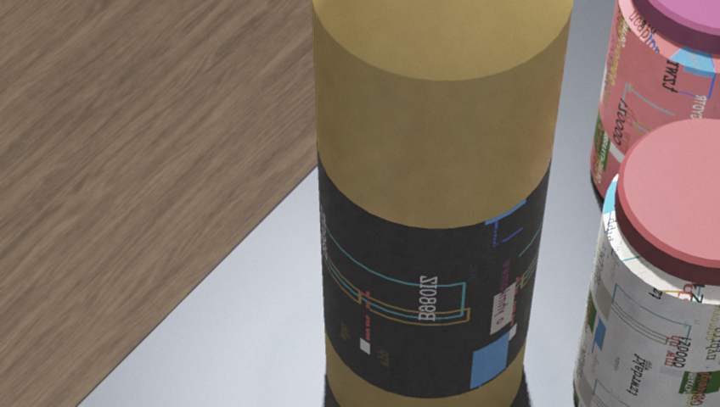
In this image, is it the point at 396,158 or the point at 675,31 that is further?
the point at 675,31

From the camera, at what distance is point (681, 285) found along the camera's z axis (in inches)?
23.20

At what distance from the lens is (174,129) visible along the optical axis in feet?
6.413

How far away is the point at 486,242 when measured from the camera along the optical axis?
58.6 centimetres

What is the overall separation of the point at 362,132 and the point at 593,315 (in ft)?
0.508

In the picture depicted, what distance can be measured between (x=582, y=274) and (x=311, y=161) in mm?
1185

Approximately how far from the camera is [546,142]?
1.868ft

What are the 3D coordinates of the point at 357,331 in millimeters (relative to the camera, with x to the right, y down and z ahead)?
(-1, 51, 644)

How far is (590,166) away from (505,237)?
0.669 feet

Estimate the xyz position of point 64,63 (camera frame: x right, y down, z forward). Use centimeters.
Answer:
(-37.0, -17.6, 202.4)

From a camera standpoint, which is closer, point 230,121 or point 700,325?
point 700,325

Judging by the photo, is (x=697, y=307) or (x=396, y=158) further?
(x=697, y=307)

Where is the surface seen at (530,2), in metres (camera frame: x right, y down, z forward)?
(0.054, -0.064, 0.512)

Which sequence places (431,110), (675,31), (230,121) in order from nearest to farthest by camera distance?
(431,110)
(675,31)
(230,121)

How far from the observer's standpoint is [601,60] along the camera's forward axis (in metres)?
0.835

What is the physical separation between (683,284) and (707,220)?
25 millimetres

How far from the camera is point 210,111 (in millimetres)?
1972

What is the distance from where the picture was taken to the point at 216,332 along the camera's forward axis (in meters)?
0.731

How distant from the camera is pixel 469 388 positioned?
2.176ft

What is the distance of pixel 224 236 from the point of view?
1854 millimetres

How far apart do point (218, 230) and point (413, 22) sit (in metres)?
1.368

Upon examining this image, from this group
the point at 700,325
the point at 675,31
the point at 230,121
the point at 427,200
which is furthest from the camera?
the point at 230,121

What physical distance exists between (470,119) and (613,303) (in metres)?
0.131
